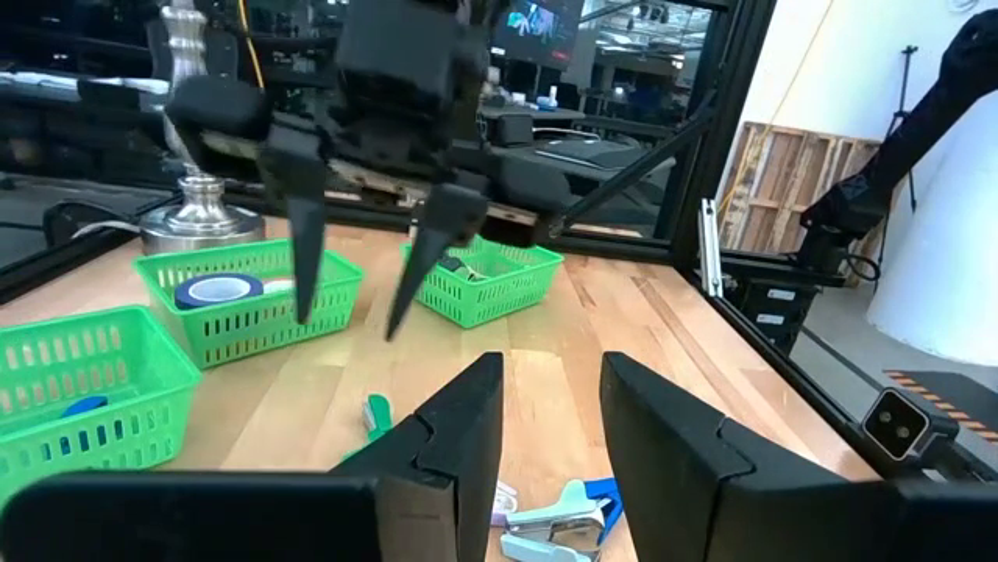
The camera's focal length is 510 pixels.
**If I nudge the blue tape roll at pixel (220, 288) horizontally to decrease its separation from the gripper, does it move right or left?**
right

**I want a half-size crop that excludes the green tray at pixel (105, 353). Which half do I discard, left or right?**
left

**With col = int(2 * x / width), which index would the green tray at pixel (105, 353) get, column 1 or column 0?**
column 0

